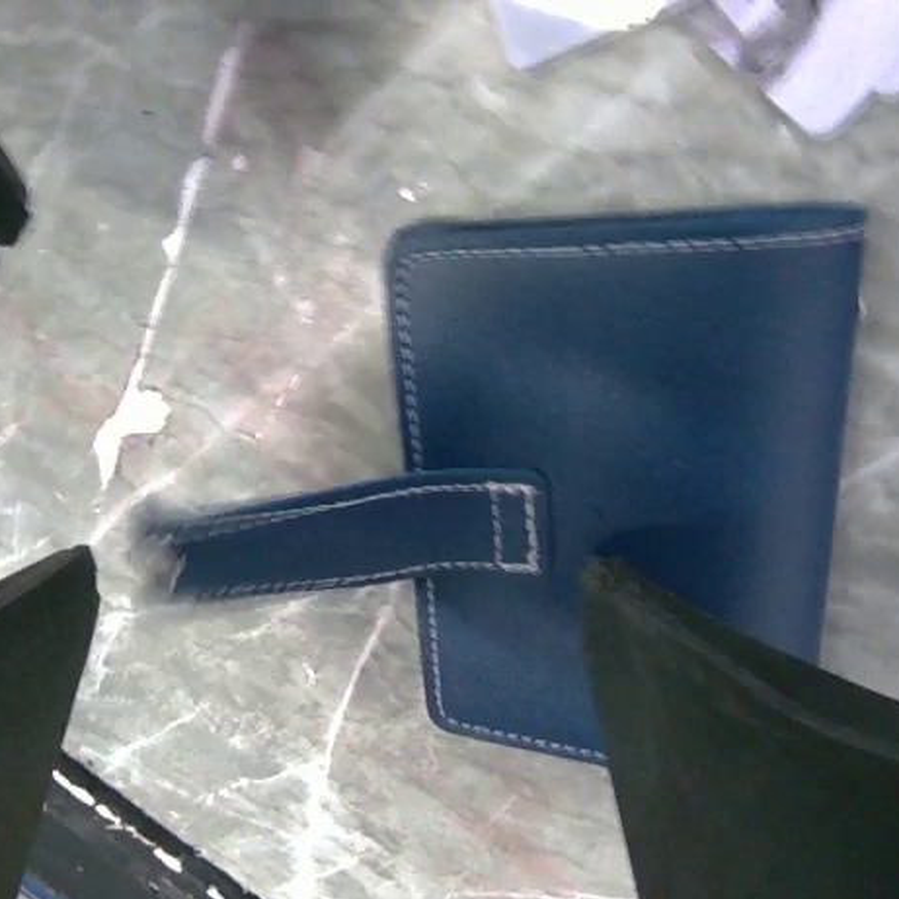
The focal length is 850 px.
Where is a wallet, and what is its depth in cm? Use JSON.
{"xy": [621, 350], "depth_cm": 14.2}
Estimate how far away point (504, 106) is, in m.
0.147
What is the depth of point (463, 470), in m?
0.157
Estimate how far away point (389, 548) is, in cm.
16.1
